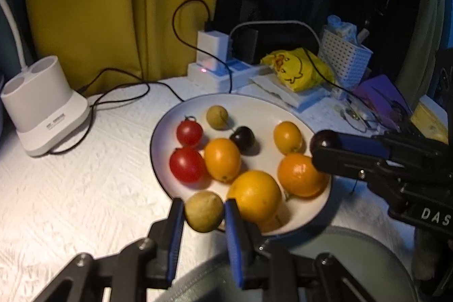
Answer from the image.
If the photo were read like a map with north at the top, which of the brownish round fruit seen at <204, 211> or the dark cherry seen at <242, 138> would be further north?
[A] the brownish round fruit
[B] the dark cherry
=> B
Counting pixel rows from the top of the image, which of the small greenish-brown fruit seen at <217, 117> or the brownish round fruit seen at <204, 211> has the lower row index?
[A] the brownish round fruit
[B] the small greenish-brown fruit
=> B
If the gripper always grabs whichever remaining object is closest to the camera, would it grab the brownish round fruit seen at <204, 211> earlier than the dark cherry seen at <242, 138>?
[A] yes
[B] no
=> A
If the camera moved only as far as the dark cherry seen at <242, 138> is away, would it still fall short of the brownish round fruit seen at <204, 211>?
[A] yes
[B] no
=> B
